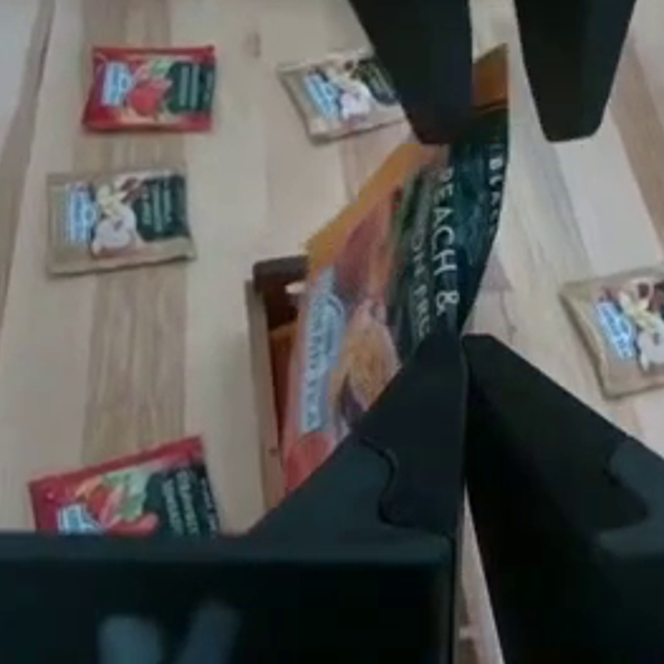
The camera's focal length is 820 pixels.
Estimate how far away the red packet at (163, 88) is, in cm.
48.9
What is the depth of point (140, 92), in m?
0.499
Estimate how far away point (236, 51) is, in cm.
53.0
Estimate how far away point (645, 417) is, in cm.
40.4
